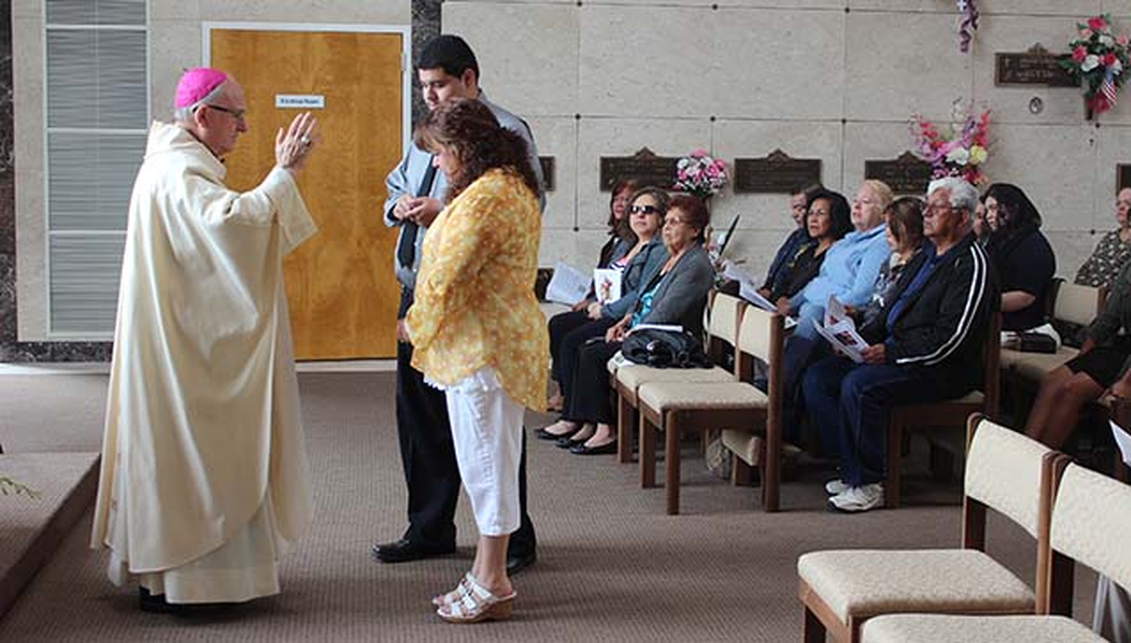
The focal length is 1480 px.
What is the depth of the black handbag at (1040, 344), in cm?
684.4
